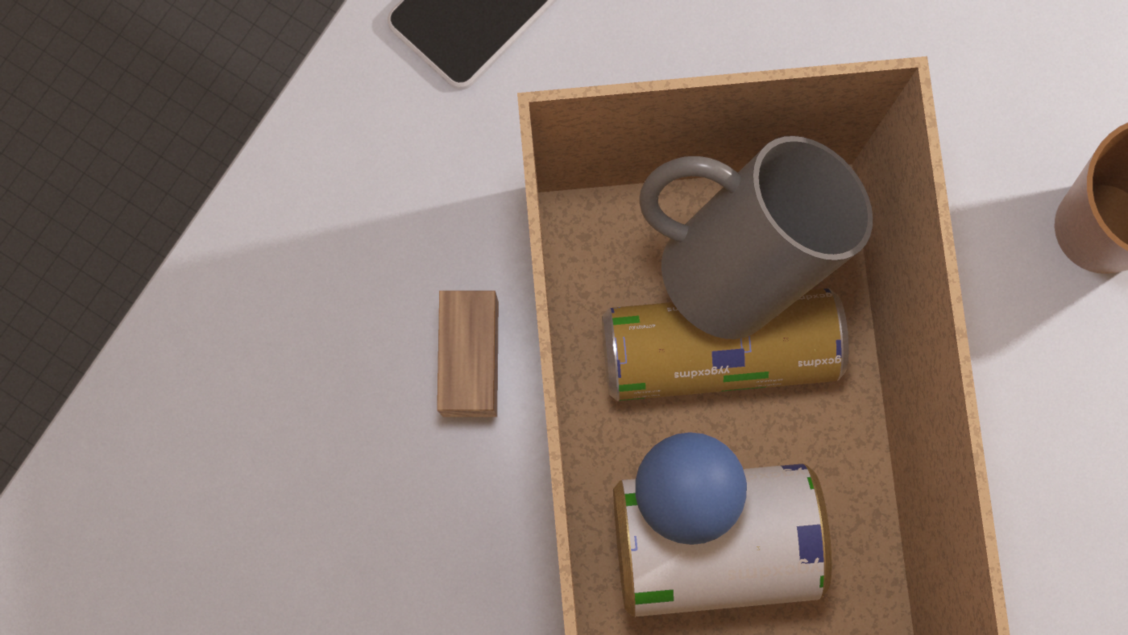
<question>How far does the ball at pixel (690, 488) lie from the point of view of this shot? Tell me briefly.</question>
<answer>Estimated at 69.0 centimeters.</answer>
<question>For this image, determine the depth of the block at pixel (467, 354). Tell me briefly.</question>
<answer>79.7 centimeters, roughly.</answer>
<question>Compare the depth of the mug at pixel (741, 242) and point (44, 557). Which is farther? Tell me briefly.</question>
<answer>The farther one is point (44, 557).</answer>
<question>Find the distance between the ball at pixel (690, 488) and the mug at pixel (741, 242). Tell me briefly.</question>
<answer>My estimate is 12.4 centimeters.</answer>
